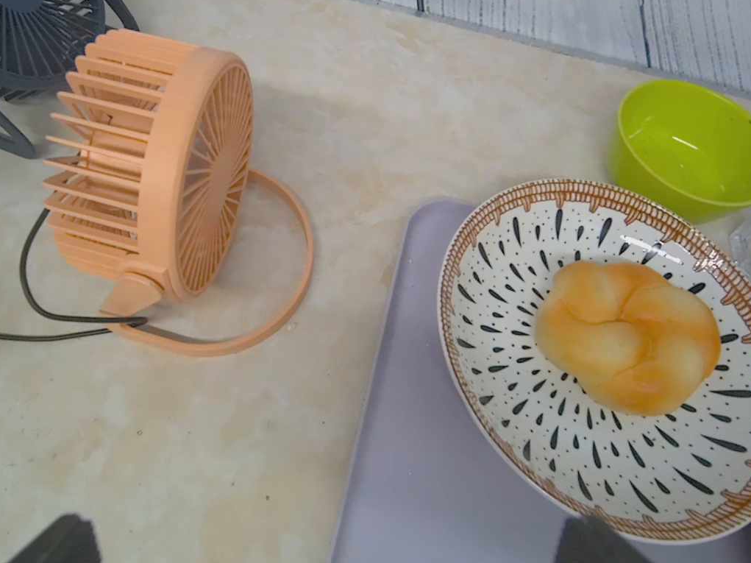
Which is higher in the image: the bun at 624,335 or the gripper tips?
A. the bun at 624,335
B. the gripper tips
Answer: A
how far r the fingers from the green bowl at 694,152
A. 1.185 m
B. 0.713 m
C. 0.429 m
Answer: C
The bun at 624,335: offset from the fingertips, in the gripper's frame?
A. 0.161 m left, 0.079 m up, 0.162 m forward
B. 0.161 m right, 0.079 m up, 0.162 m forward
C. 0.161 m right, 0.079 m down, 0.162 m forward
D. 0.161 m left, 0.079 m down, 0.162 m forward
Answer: C
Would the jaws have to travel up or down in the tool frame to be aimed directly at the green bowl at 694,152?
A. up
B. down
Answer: B
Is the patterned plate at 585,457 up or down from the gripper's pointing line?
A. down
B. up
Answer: A
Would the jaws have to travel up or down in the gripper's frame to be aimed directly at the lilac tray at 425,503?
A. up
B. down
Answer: B
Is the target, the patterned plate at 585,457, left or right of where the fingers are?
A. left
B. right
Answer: B
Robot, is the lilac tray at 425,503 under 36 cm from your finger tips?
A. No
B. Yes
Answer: B
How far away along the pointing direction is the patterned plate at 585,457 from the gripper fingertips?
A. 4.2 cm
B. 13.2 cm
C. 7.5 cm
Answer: B
